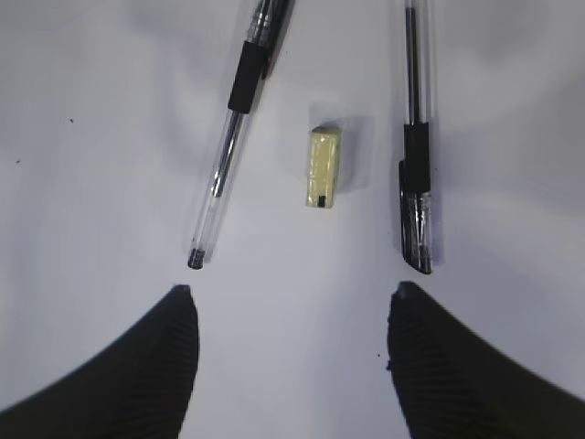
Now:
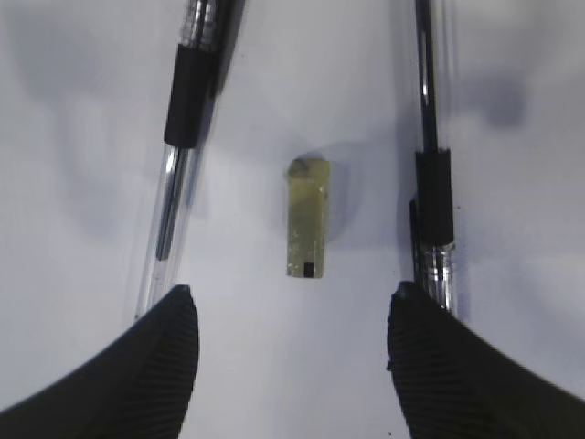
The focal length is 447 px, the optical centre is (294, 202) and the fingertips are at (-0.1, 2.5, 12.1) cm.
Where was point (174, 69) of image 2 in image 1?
[239, 58]
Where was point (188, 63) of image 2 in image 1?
[250, 54]
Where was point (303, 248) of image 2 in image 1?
[318, 185]
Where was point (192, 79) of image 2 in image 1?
[251, 64]
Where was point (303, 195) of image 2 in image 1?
[320, 146]
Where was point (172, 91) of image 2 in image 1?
[236, 73]
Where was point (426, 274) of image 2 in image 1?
[409, 217]
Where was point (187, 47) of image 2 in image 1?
[250, 42]
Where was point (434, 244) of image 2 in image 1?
[415, 192]
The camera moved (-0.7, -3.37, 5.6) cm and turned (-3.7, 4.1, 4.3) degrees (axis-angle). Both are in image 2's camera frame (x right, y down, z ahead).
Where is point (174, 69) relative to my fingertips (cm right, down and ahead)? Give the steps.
In image 1: (239, 58)
Lens distortion: small
Corrected for the turn = (239, 58) rotated by (3.7, -4.1, -4.3) degrees = (192, 29)
Shift in y = 29 - 69 = -40 px
Pixels from centre = 29 - 202 = -173 px
Depth = (focal length · move down - pixels from centre · move ahead) / shift = (447 · (-3.37) - (-173) · 5.6) / (-40) = (-1506.39 - (-968.8)) / (-40) = -537.59 / (-40) = 13.4 cm
Right of the camera = (x - centre x) · depth / focal length = (174 - 294) · 13.4 / 447 = -3.6 cm
Down from the camera = (y - centre y) · depth / focal length = (69 - 202) · 13.4 / 447 = -4.0 cm
From the fingertips = (right, down, depth) - fingertips = (-3.6, -4.0, 13.4) - (-0.1, 2.5, 12.1) = (-3.5, -6.5, 1.3) cm
Between the fingers? no
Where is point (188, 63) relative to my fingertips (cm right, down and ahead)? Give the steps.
In image 1: (250, 54)
Lens distortion: small
Corrected for the turn = (250, 54) rotated by (3.7, -4.1, -4.3) degrees = (203, 25)
Shift in y = 25 - 63 = -38 px
Pixels from centre = 25 - 202 = -177 px
Depth = (focal length · move down - pixels from centre · move ahead) / shift = (447 · (-3.37) - (-177) · 5.6) / (-38) = (-1506.39 - (-991.2)) / (-38) = -515.19 / (-38) = 13.6 cm
Right of the camera = (x - centre x) · depth / focal length = (188 - 294) · 13.6 / 447 = -3.2 cm
Down from the camera = (y - centre y) · depth / focal length = (63 - 202) · 13.6 / 447 = -4.2 cm
From the fingertips = (right, down, depth) - fingertips = (-3.2, -4.2, 13.6) - (-0.1, 2.5, 12.1) = (-3.1, -6.7, 1.5) cm
Between the fingers? no
